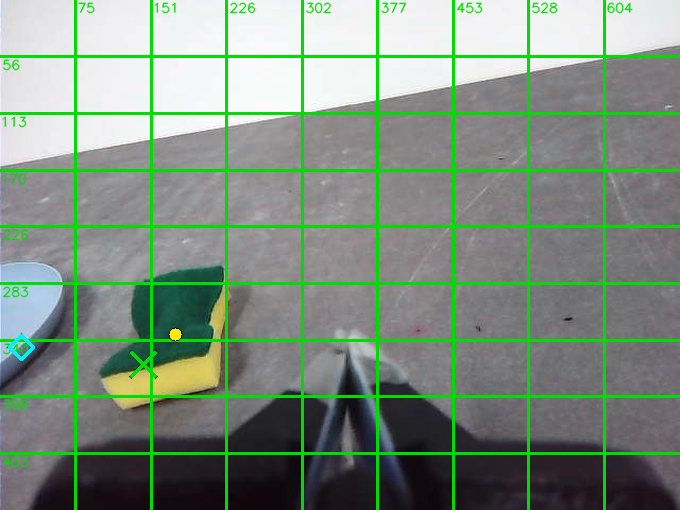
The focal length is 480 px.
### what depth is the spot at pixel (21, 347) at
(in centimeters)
Roughly 33.0 centimetres.

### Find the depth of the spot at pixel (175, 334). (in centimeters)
29.8 centimetres or so.

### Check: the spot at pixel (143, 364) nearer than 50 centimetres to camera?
Yes.

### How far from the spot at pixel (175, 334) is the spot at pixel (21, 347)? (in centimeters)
Around 12.3 centimetres.

